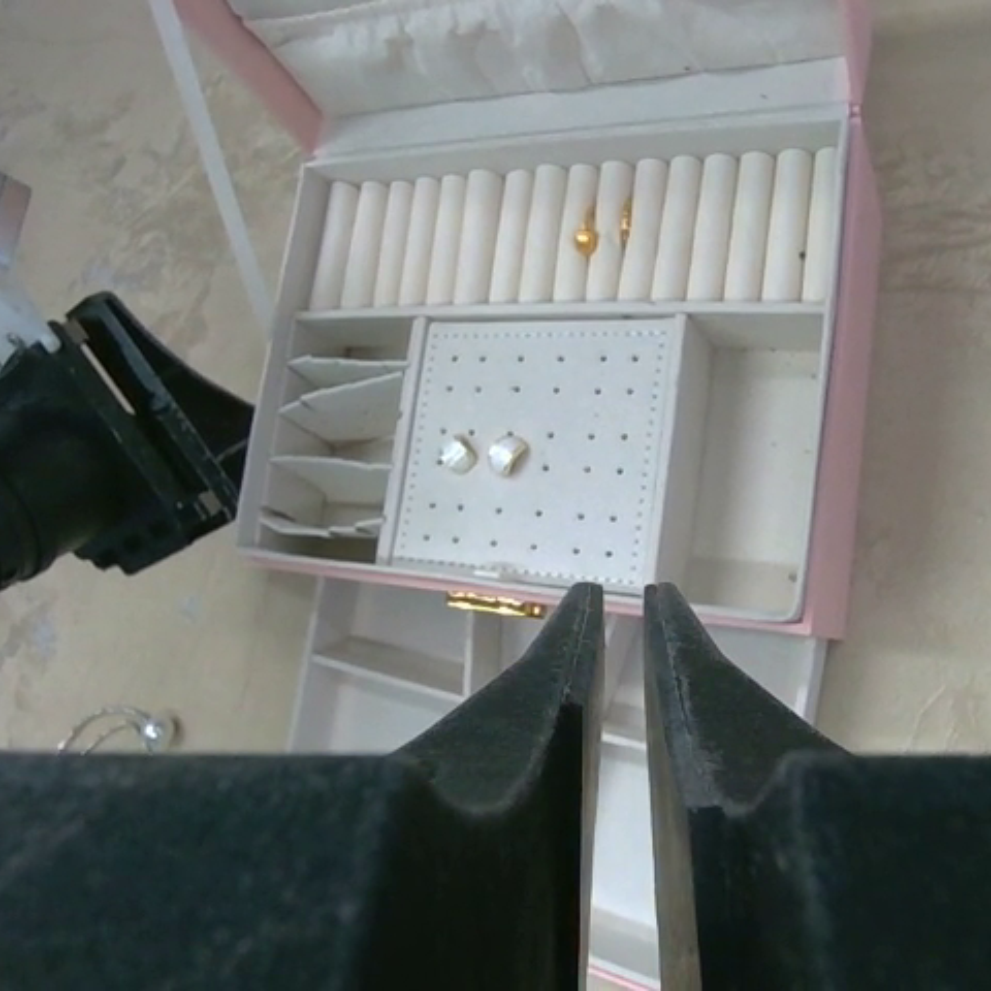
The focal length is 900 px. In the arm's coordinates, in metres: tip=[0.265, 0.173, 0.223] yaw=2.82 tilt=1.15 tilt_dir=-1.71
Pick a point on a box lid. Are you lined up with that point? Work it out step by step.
Box lid: at (333, 56)
Where the gripper would land, going straight down: (825, 659)
Offset right in the picture ≈ -0.153 m
Offset up in the picture ≈ 0.220 m
Picture right, in the arm's axes = (cos(yaw), sin(yaw)) = (cos(2.82), sin(2.82)) = (-0.949, 0.316)
Picture up, in the arm's axes = (-sin(yaw), cos(yaw)) = (-0.316, -0.949)
Move = offset right × picture right + offset up × picture up = -0.153 × (-0.949, 0.316) + 0.220 × (-0.316, -0.949) = (0.076, -0.257) m
Target = tip + move = (0.265, 0.173) + (0.076, -0.257) = (0.341, -0.084) m
Distance to move = √(0.076² + (-0.257)²) = 0.268 m
Lined up (within 0.02 m)? 0.268 ≥ 0.02, so no
